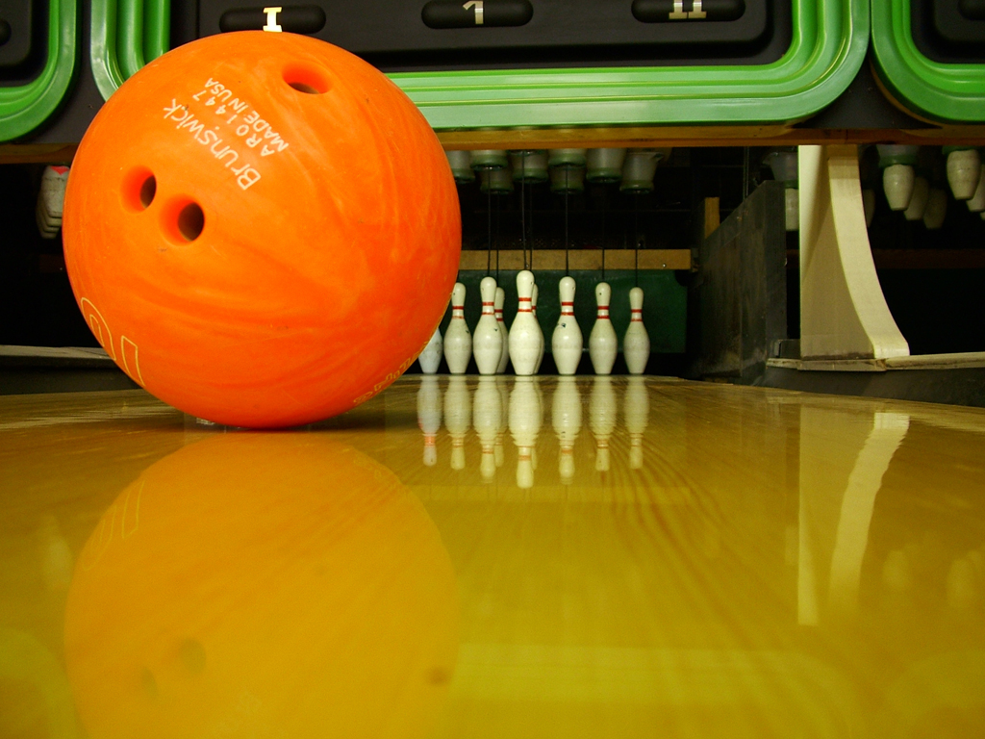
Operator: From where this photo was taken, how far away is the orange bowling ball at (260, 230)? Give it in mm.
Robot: 577 mm
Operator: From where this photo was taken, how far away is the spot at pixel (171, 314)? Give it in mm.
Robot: 594 mm
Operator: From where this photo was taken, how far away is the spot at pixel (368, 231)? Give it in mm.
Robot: 592 mm
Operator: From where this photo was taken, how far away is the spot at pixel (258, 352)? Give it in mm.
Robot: 600 mm
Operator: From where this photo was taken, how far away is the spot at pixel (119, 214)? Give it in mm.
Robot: 593 mm
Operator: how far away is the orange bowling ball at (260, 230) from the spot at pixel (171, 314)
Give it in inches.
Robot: 2.7 in
